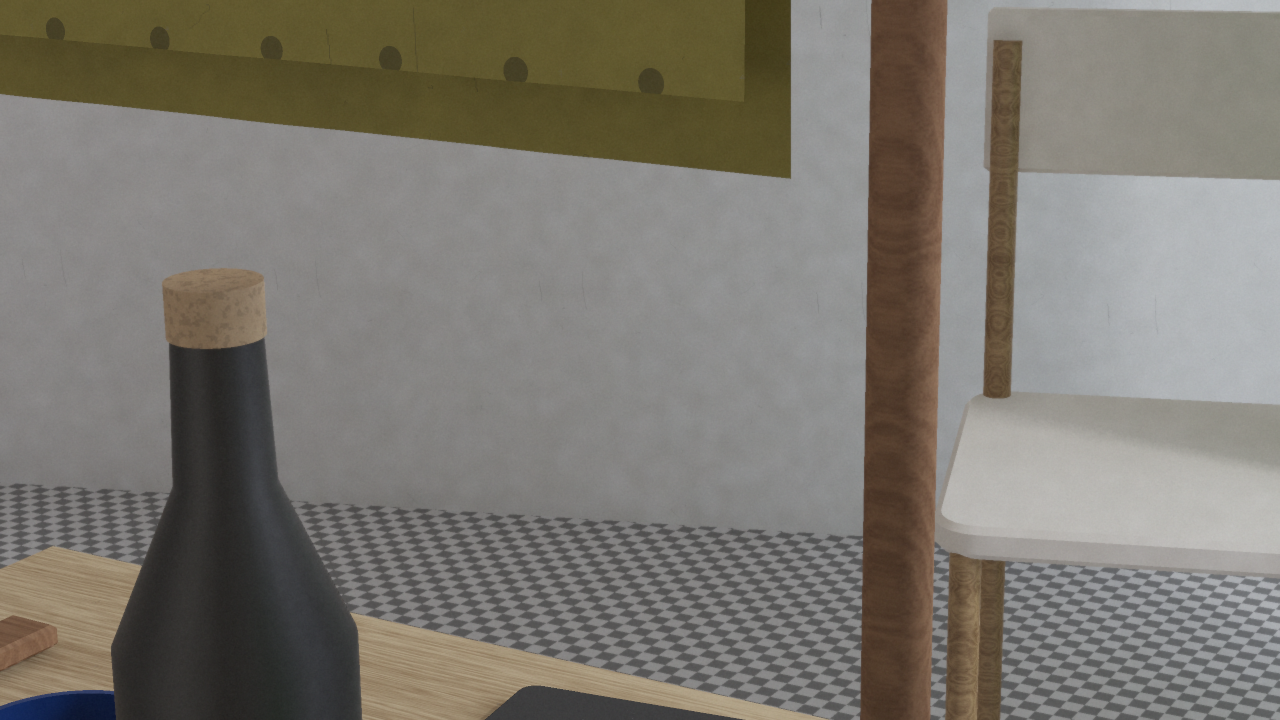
Question: Depth reading at the spot at (34, 622)?
Options: 1.90 m | 2.96 m | 1.22 m | 4.63 m
Answer: 1.22 m

Question: Find the distance between the spot at (1126, 437) and the camera.
Options: 2.30 m | 1.41 m
Answer: 2.30 m

Question: Check whether the spot at (139, 100) lies at a greater depth than the spot at (1263, 648).
Options: No | Yes
Answer: No

Question: distance from camera to the spot at (299, 191)?
Options: 9.90 m | 3.41 m | 4.86 m | 6.94 m
Answer: 3.41 m

Question: How far does the camera sit from the spot at (817, 13)?
Options: 6.67 m | 3.19 m
Answer: 3.19 m

Question: What's the camera depth reading for the spot at (513, 371)?
Options: 6.04 m | 3.42 m
Answer: 3.42 m

Question: I need the actual distance from the spot at (817, 13) to the spot at (1126, 437), not the on-screen one.
Options: 0.10 m | 0.22 m | 1.06 m | 0.48 m
Answer: 1.06 m

